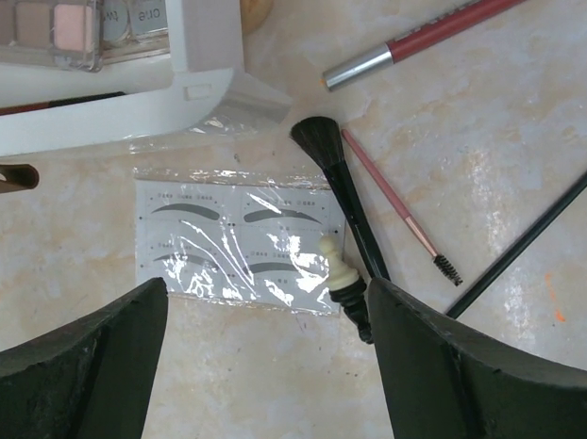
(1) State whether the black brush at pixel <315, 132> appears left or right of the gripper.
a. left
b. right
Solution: b
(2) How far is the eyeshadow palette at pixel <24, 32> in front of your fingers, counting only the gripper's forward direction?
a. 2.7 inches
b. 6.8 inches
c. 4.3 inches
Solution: c
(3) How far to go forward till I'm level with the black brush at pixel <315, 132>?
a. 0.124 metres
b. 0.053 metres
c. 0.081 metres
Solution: a
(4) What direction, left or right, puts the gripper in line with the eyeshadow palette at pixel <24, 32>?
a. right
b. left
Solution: b
